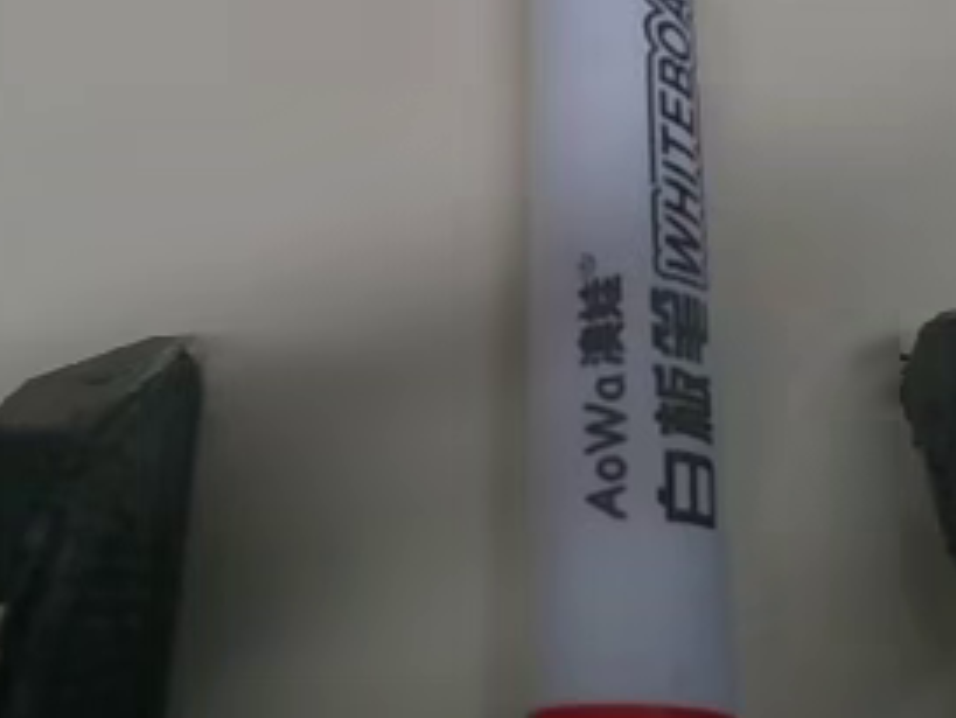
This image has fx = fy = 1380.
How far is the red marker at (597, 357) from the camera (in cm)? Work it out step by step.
True span ≈ 1.3 cm
Opposite edges: (530, 357), (709, 357)
Span in pixels = 709 - 530 = 179 px
Depth = focal length * true span / span in pixels = 1380 * 1.3 / 179 = 10.0 cm
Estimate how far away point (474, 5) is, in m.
0.126
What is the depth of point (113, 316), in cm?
10.9
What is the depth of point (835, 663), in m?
0.099
